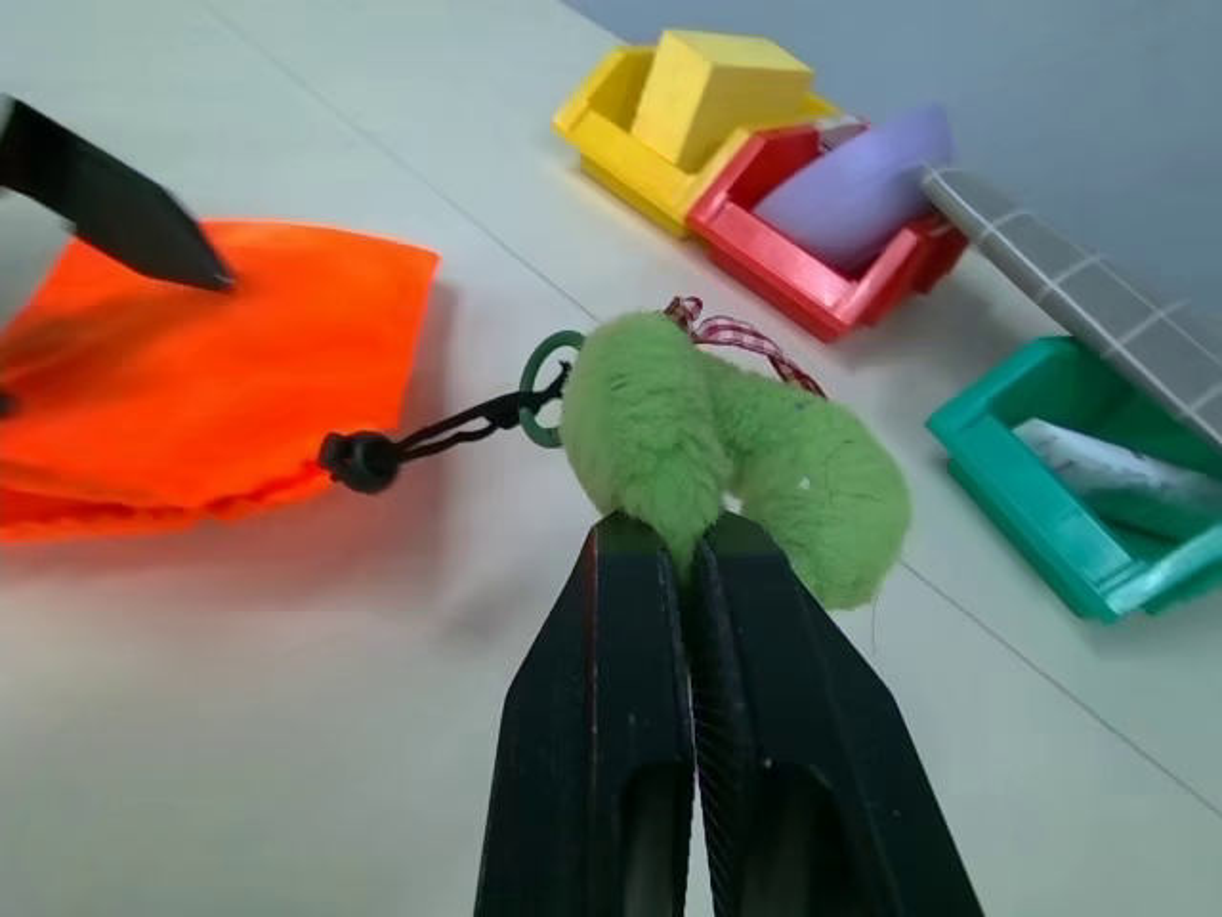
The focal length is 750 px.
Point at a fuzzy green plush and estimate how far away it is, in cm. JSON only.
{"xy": [669, 428], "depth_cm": 9.6}
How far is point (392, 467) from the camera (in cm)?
21.8
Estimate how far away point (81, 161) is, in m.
0.22
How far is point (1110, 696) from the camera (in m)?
0.30
